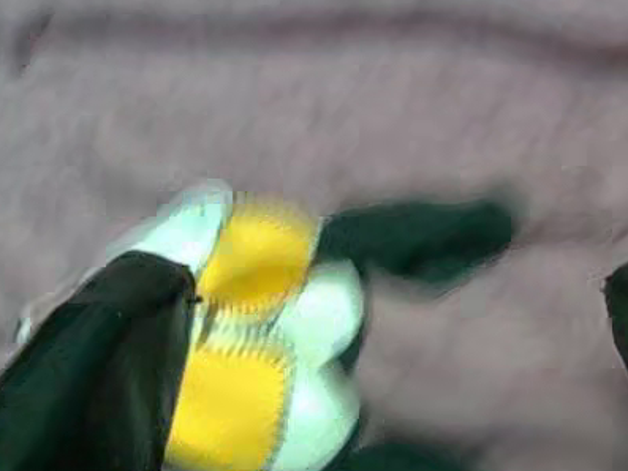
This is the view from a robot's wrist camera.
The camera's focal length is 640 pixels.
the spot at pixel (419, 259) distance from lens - 6 inches
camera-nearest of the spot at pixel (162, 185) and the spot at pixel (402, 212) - the spot at pixel (402, 212)
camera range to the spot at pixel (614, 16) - 7 inches
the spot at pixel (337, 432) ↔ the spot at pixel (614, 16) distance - 6 inches
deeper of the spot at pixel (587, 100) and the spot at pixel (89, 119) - the spot at pixel (89, 119)
